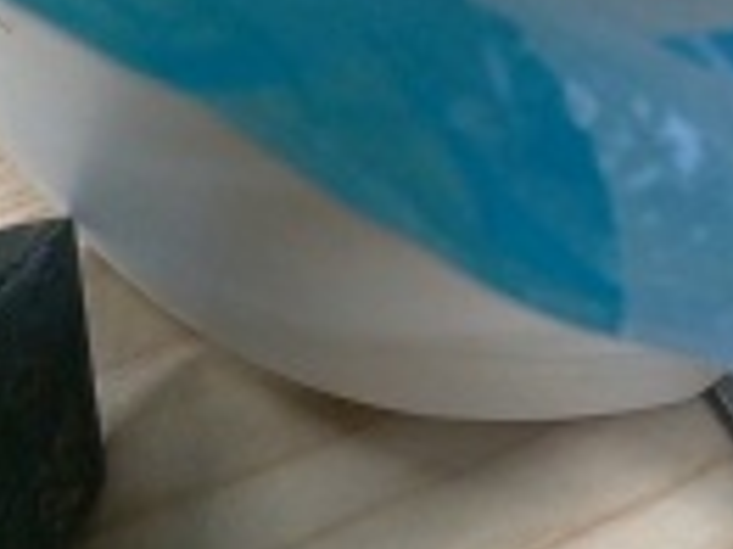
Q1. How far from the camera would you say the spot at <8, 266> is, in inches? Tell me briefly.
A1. Seen from the camera, the spot at <8, 266> lies at a depth of 3.2 inches.

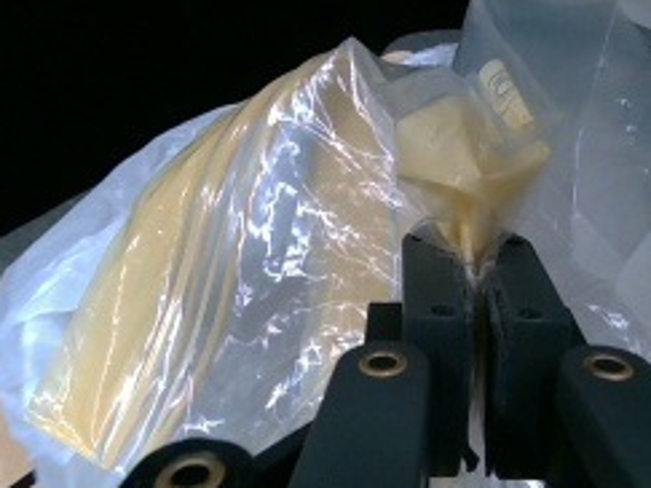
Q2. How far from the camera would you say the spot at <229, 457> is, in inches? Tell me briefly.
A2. Seen from the camera, the spot at <229, 457> lies at a depth of 2.4 inches.

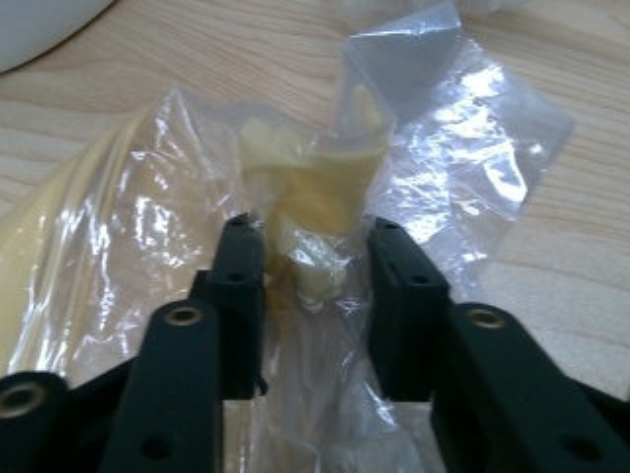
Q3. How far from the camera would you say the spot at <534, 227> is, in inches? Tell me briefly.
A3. Seen from the camera, the spot at <534, 227> lies at a depth of 4.9 inches.

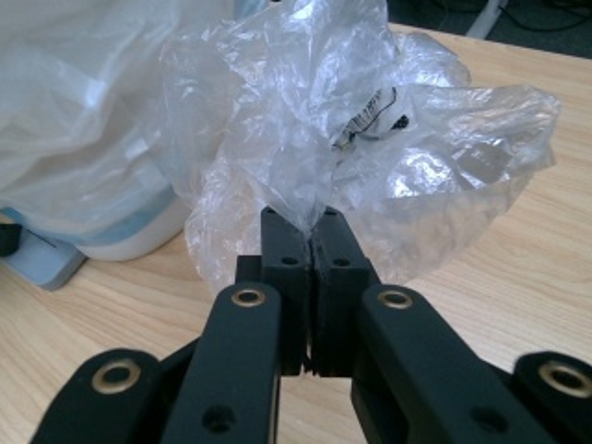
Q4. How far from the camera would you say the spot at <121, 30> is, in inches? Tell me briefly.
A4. Seen from the camera, the spot at <121, 30> lies at a depth of 6.0 inches.

